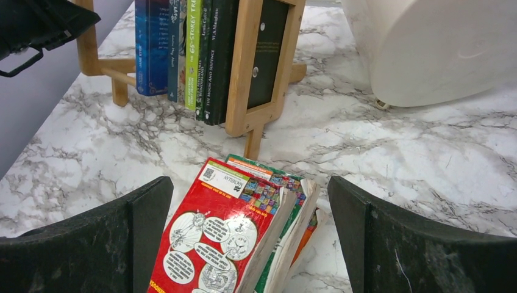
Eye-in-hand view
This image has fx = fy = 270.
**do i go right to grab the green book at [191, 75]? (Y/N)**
N

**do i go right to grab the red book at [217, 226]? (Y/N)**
N

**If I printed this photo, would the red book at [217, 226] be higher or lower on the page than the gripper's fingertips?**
lower

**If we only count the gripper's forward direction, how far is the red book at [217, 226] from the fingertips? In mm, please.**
42 millimetres

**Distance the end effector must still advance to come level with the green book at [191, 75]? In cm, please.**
21.1 centimetres

